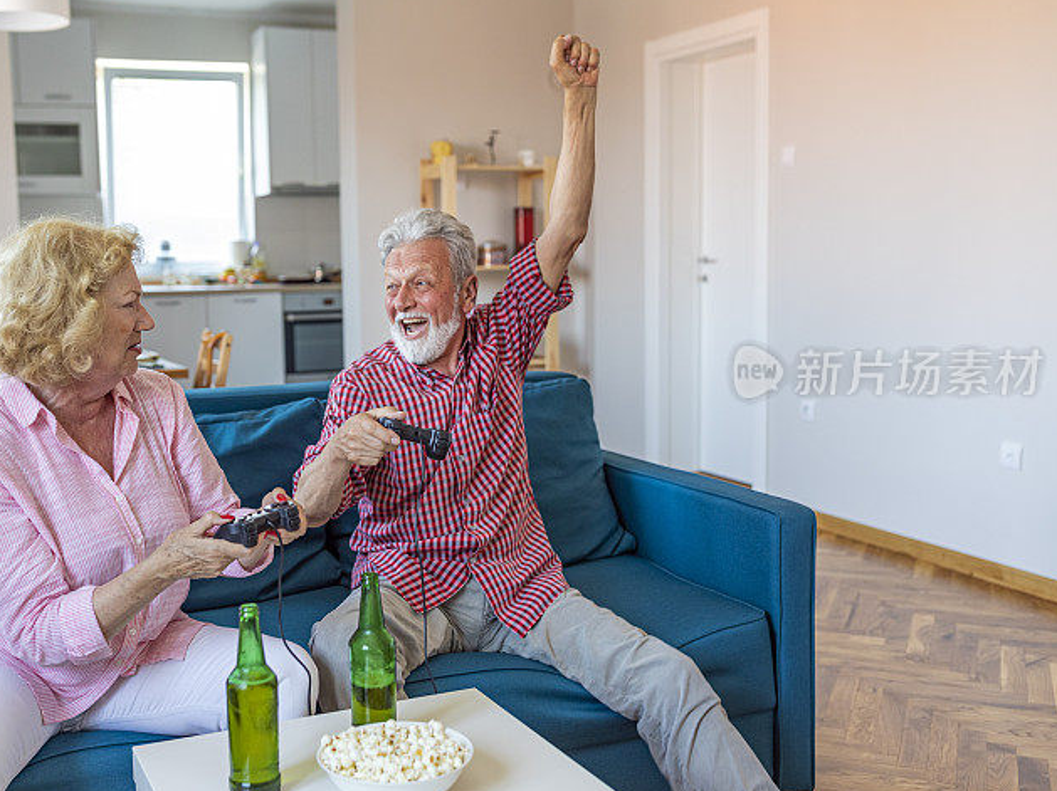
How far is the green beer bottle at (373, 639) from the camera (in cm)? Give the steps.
Opposite edges: (371, 571), (374, 723)
True size: about 20.6 cm
Size in the image = sqrt((374 - 371)^2 + (723 - 571)^2) = 152 px
Focal length: about 1150 px
Distance = focal length * true size / size in the image = 1150 * 20.6 / 152 = 155.9 cm
